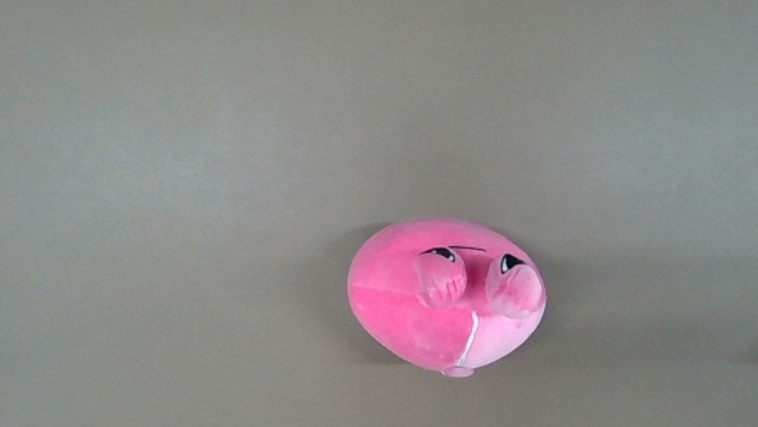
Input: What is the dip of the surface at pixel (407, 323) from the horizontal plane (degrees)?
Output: 40
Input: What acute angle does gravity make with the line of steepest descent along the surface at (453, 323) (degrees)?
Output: 72
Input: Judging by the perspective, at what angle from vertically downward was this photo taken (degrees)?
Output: 1
